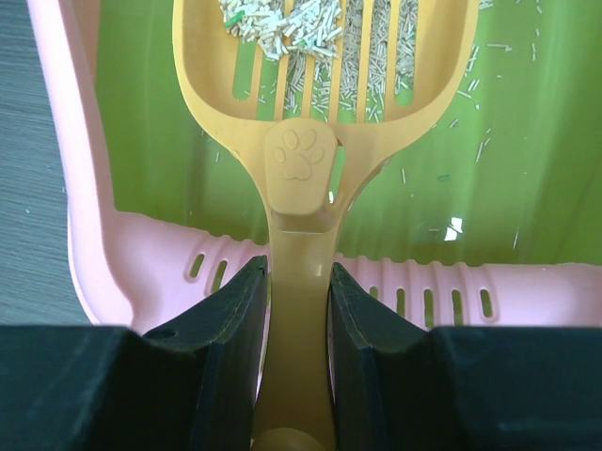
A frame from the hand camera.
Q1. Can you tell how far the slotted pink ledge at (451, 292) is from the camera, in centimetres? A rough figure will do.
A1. approx. 16 centimetres

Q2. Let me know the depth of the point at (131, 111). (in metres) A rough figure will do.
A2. approx. 0.21 metres

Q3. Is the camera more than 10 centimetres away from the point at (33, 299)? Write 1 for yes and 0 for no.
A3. 1

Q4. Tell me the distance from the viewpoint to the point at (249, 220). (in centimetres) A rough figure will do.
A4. approx. 26 centimetres

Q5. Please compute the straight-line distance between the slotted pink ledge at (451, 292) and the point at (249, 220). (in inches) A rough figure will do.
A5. approx. 6 inches

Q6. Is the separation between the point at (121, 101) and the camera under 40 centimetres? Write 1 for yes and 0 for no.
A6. 1

